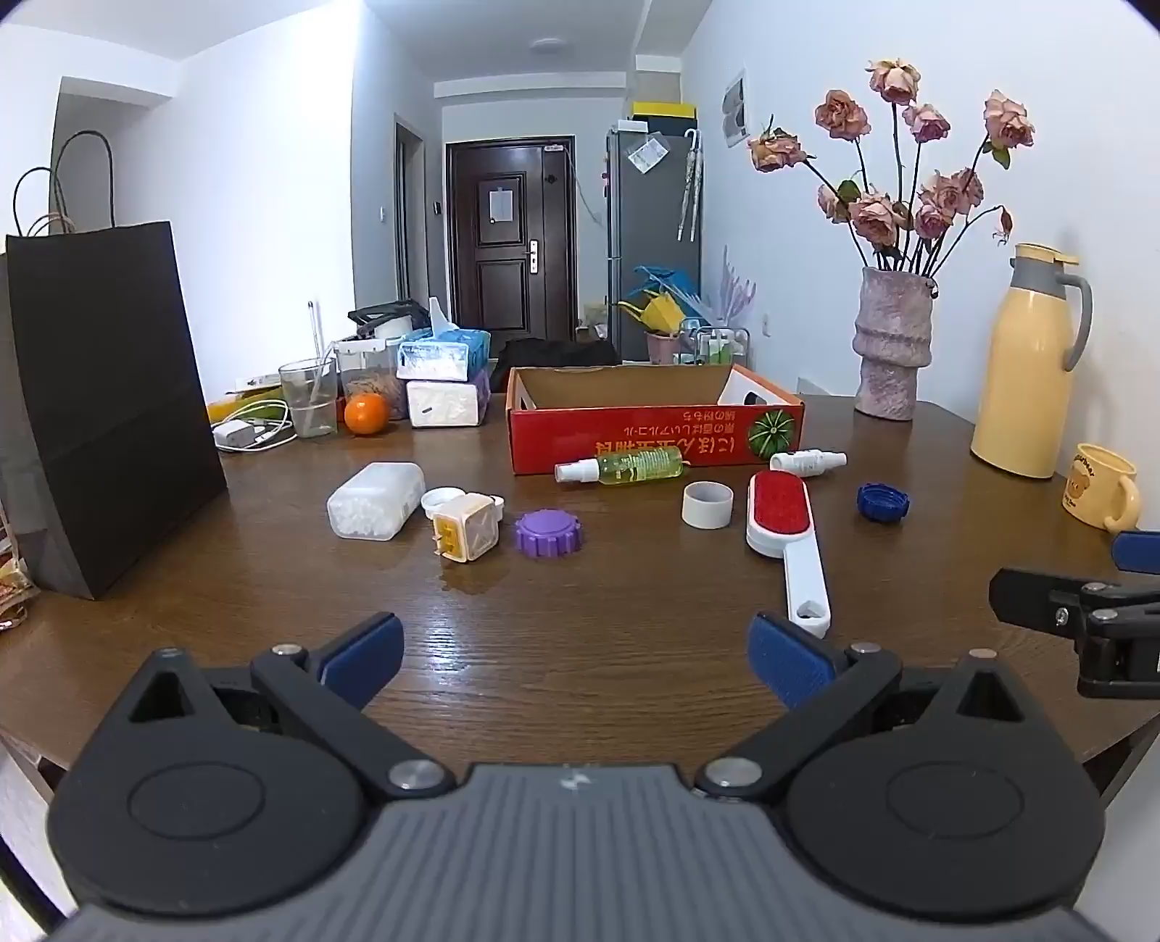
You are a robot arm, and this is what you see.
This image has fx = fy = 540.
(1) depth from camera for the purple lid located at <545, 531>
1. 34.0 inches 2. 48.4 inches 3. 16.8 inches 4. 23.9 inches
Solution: 3
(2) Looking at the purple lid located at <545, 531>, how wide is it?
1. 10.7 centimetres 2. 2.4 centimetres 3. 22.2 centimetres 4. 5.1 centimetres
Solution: 4
